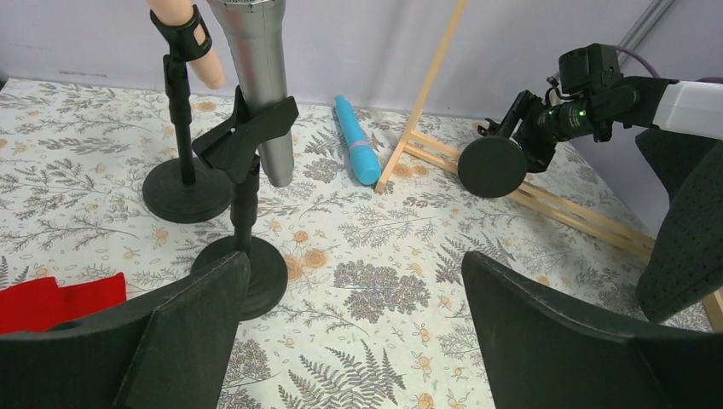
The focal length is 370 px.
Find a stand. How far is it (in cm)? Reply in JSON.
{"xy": [187, 189], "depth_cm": 47.5}
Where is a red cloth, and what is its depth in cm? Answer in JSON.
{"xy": [41, 304], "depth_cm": 32.9}
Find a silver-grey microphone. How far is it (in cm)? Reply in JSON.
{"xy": [249, 19], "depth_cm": 20.4}
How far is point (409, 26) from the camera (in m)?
0.666
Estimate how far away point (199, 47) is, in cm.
37.0
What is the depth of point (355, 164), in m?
0.583
